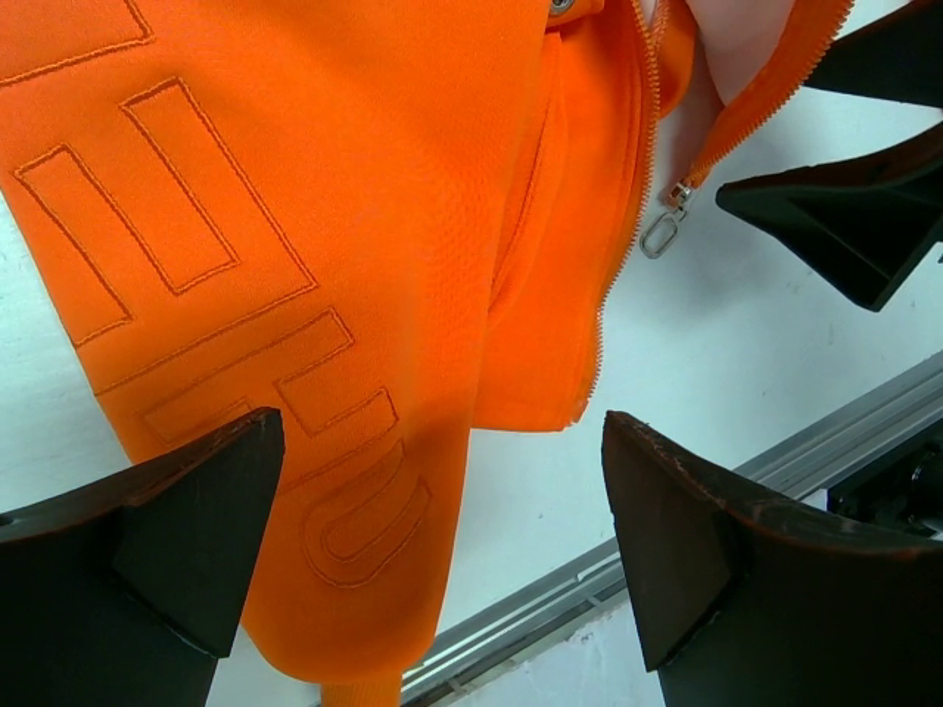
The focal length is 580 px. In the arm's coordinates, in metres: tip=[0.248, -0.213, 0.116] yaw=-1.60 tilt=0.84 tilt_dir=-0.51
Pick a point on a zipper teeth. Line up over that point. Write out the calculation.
Zipper teeth: pixel (705, 162)
Going straight down, the gripper lands at: (370, 383)
Error right in the picture ≈ 0.175 m
Error up in the picture ≈ 0.090 m
Picture right, in the arm's axes = (cos(yaw), sin(yaw)) = (cos(-1.60), sin(-1.60)) = (-0.029, -1.000)
Picture up, in the arm's axes = (-sin(yaw), cos(yaw)) = (1.000, -0.029)
Move = error right · picture right + error up · picture up = 0.175 · (-0.029, -1.000) + 0.090 · (1.000, -0.029) = (0.085, -0.178) m
Target = tip + move = (0.248, -0.213) + (0.085, -0.178) = (0.333, -0.391) m
Length of the move = √(0.085² + (-0.178)²) = 0.197 m
Lined up before moving (within 0.02 m)? 0.197 ≥ 0.02, so no
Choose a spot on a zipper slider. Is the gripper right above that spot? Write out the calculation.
Zipper slider: pixel (663, 231)
Going straight down, the gripper lands at: (370, 383)
Error right in the picture ≈ 0.173 m
Error up in the picture ≈ 0.058 m
Picture right, in the arm's axes = (cos(yaw), sin(yaw)) = (cos(-1.60), sin(-1.60)) = (-0.029, -1.000)
Picture up, in the arm's axes = (-sin(yaw), cos(yaw)) = (1.000, -0.029)
Move = error right · picture right + error up · picture up = 0.173 · (-0.029, -1.000) + 0.058 · (1.000, -0.029) = (0.053, -0.175) m
Target = tip + move = (0.248, -0.213) + (0.053, -0.175) = (0.301, -0.388) m
Length of the move = √(0.053² + (-0.175)²) = 0.183 m
Lined up (within 0.02 m)? 0.183 ≥ 0.02, so no
